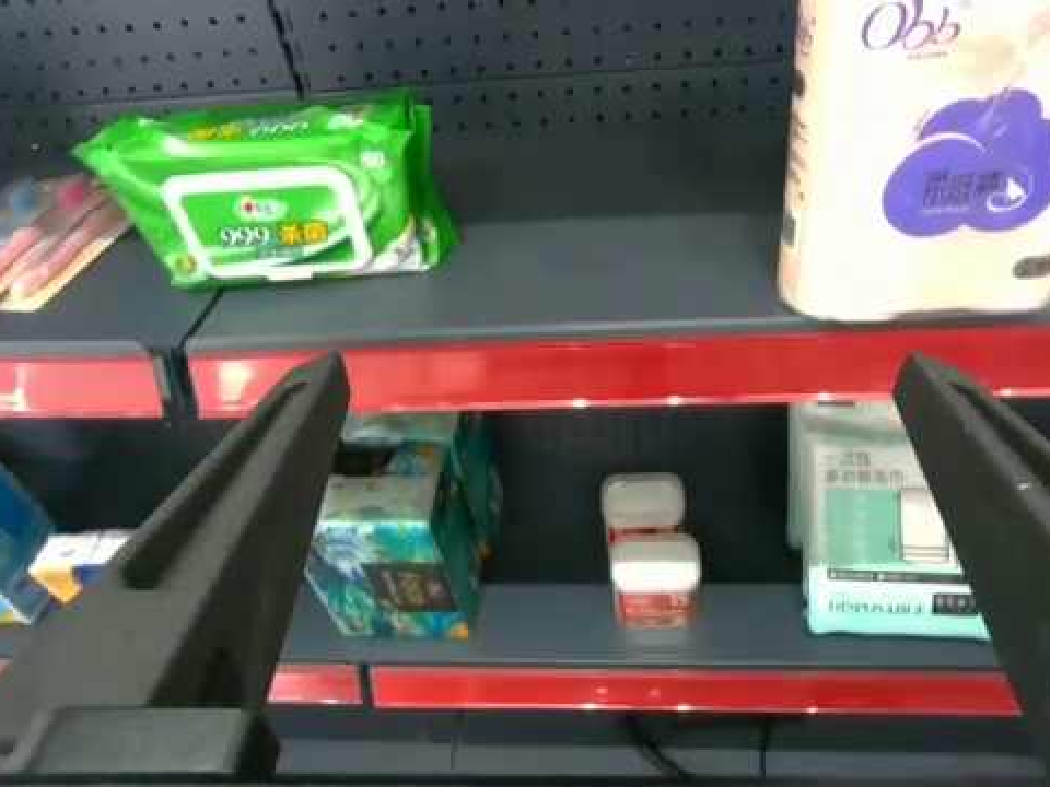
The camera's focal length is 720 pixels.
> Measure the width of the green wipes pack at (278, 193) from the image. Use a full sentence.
Width-wise, the green wipes pack at (278, 193) comes in at 108 millimetres.
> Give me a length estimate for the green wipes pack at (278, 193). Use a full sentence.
Judging from the image, the green wipes pack at (278, 193) is about 189 millimetres long.
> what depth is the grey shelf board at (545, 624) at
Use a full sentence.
The distance between the camera and the grey shelf board at (545, 624) comes out to 715 millimetres.
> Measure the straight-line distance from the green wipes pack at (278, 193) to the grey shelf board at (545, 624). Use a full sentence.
Going straight from the green wipes pack at (278, 193) to the grey shelf board at (545, 624) covers 472 millimetres.
